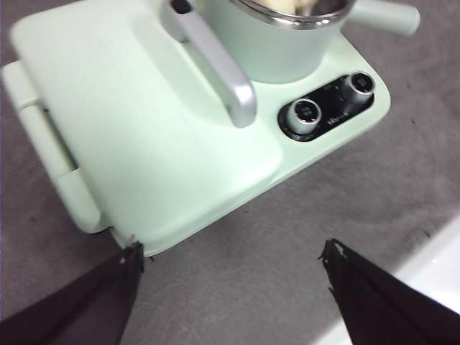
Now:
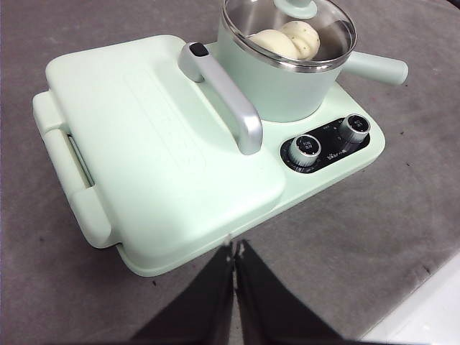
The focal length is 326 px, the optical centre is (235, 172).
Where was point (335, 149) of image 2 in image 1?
[336, 113]
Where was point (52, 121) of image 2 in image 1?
[26, 96]
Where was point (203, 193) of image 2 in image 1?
[194, 173]
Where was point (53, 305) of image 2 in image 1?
[51, 285]
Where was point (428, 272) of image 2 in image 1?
[428, 237]
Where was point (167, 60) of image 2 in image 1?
[149, 16]
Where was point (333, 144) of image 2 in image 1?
[334, 106]
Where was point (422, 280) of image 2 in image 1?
[421, 245]
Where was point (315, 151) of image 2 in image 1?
[315, 117]
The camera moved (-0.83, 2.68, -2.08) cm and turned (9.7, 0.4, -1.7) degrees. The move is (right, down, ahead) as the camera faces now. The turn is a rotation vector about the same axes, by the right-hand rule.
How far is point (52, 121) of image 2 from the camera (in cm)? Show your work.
In image 1: (26, 96)
Lens distortion: small
With the camera's turn undone = (26, 96) rotated by (-9.7, -0.4, 1.7) degrees = (30, 146)
Shift in y = 146 - 121 = 25 px
Pixels from centre = 146 - 172 = -26 px
Depth = (focal length × move down - pixels from centre × move ahead) / shift = (326 × 2.68 - (-26) × (-2.08)) / 25 = (873.68 - 54.08) / 25 = 819.6 / 25 = 32.8 cm
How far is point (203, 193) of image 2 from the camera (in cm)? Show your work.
In image 1: (194, 173)
Lens distortion: small
With the camera's turn undone = (194, 173) rotated by (-9.7, -0.4, 1.7) degrees = (190, 227)
Shift in y = 227 - 193 = 34 px
Pixels from centre = 227 - 172 = 55 px
Depth = (focal length × move down - pixels from centre × move ahead) / shift = (326 × 2.68 - 55 × (-2.08)) / 34 = (873.68 - (-114.4)) / 34 = 988.08 / 34 = 29.1 cm
